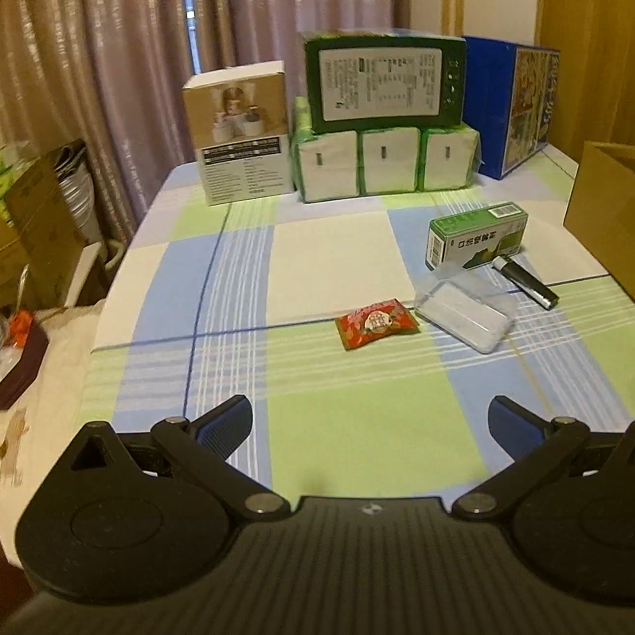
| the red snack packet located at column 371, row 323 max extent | 7 cm |
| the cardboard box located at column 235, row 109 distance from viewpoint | 40 cm |
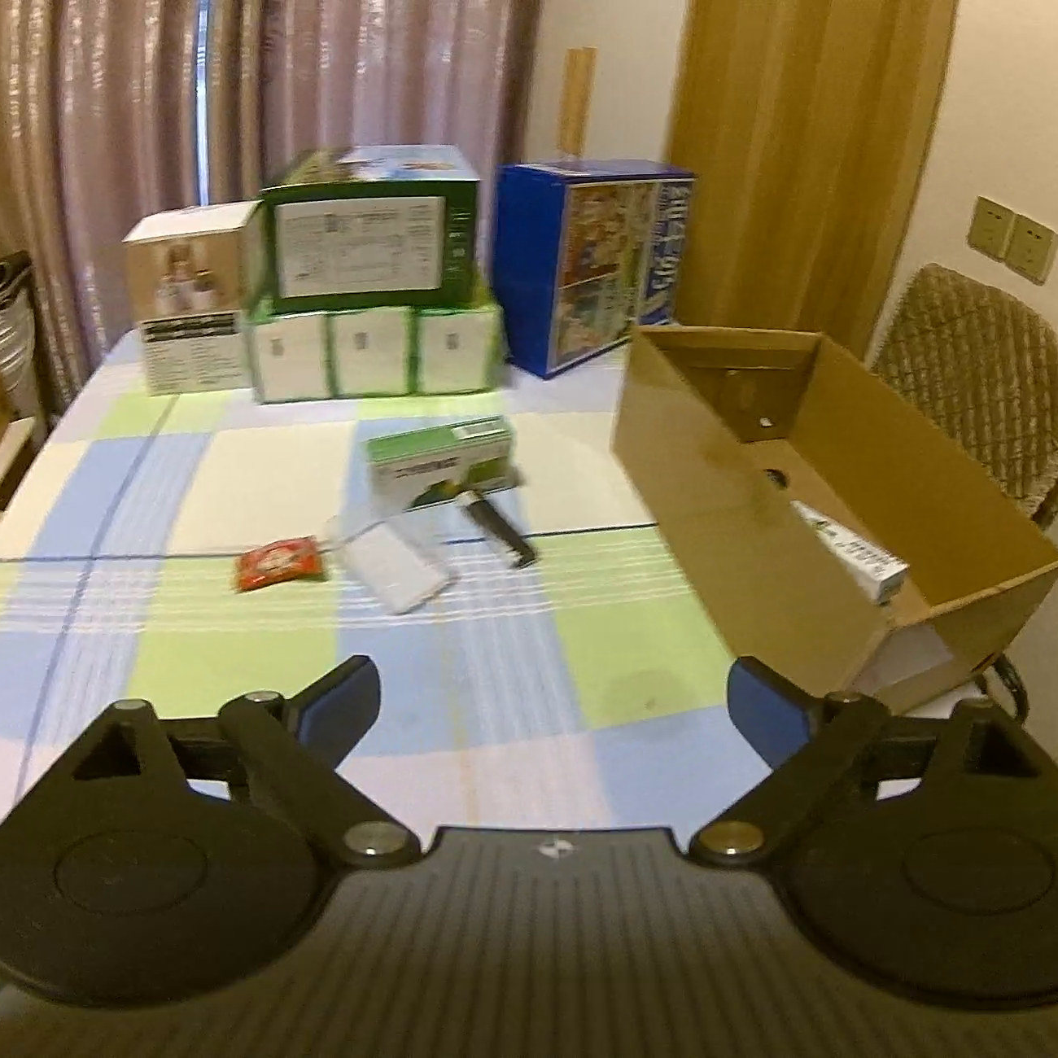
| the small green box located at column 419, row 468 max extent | 12 cm |
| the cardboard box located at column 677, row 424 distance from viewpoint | 44 cm |
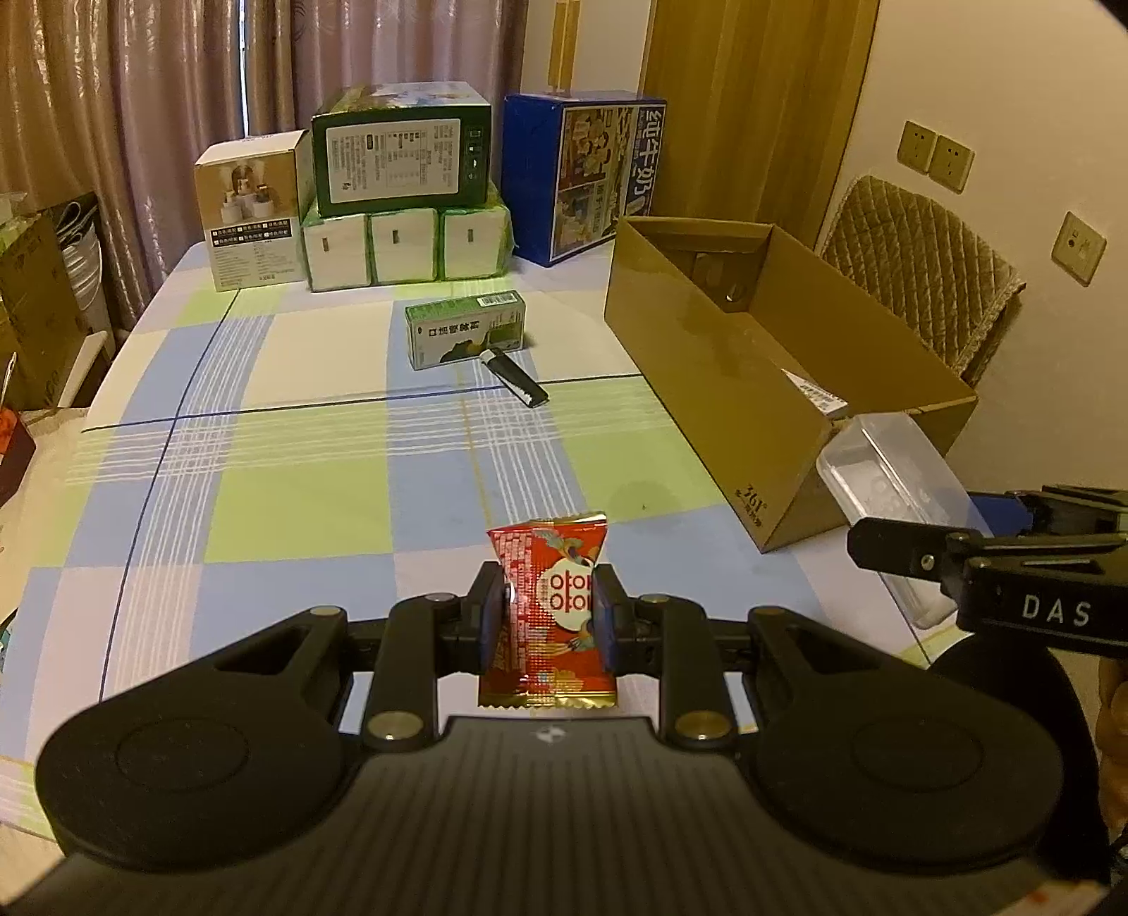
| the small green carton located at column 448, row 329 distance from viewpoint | 49 cm |
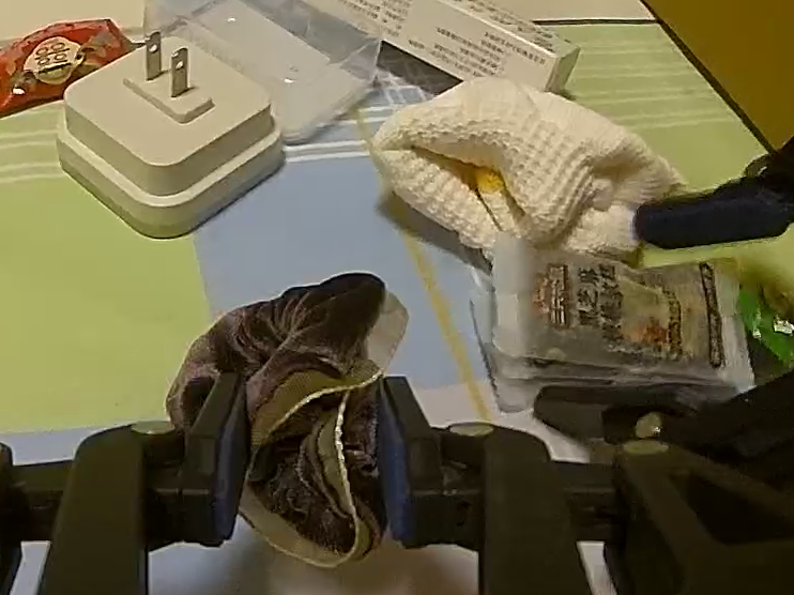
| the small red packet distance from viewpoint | 29 cm |
